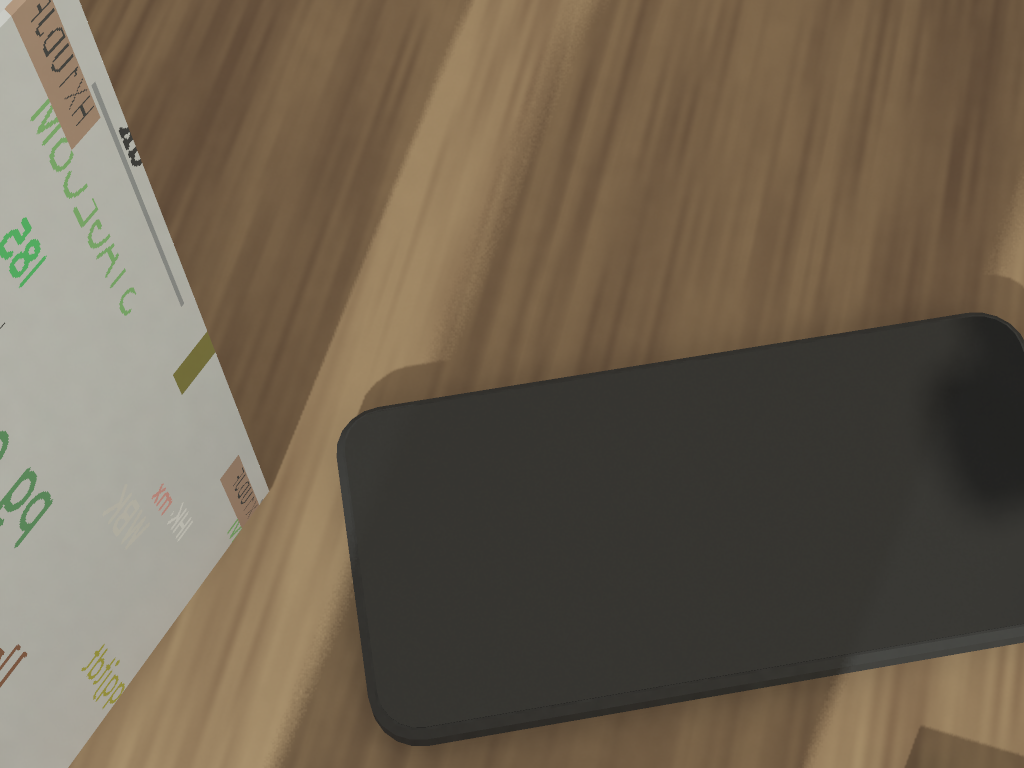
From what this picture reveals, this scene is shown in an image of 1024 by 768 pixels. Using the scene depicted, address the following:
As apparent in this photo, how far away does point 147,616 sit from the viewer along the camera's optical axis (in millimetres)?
310

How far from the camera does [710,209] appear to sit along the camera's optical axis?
1.212ft

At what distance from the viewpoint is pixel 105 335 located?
0.244m

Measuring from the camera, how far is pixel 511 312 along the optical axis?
35.7 cm

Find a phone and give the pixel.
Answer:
(687, 527)

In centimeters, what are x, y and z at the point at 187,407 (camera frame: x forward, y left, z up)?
(28.2, 5.8, -0.4)

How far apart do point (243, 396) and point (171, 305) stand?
0.091 m

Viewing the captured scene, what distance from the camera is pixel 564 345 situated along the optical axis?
0.353 m

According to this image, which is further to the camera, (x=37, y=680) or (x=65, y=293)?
(x=37, y=680)

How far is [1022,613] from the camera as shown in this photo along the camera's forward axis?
1.030ft

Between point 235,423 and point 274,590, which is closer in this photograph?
point 235,423

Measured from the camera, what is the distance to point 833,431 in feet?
1.093

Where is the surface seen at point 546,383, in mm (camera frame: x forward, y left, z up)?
(340, -7, 0)

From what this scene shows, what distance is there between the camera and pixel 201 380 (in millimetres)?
282

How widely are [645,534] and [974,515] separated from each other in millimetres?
68

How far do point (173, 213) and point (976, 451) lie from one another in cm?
19.1

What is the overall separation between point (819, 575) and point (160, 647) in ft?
0.445

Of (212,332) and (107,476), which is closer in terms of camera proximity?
(107,476)
